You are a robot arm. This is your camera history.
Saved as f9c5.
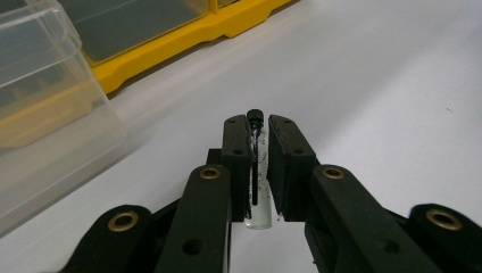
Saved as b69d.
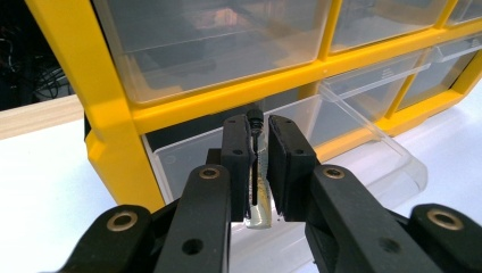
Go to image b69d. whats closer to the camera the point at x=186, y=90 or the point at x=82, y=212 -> The point at x=186, y=90
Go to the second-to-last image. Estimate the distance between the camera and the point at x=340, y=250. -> 2.3 inches
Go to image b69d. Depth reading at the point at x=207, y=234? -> 2.1 inches
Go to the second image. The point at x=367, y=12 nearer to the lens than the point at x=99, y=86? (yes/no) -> No
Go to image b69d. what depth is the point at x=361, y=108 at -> 8.9 inches
